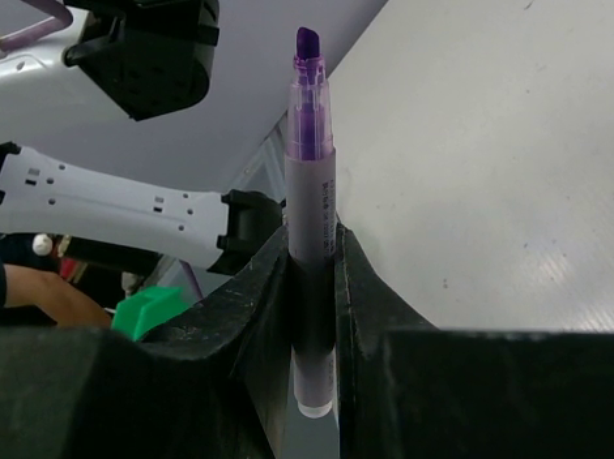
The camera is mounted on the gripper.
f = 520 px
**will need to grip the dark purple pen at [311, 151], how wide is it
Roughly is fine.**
Approx. 1 centimeter

